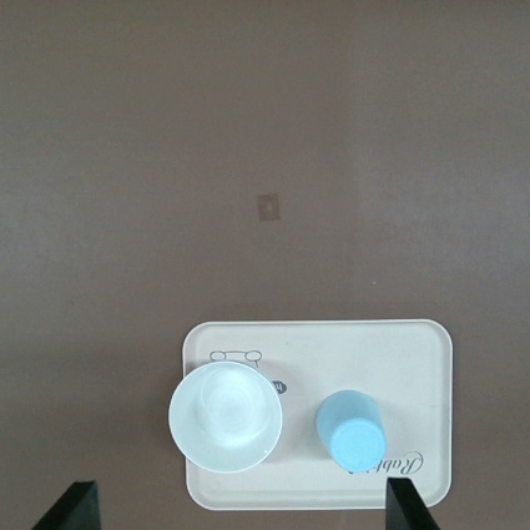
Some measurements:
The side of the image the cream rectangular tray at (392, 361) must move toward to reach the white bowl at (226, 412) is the left.
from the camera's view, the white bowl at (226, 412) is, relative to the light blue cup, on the left.
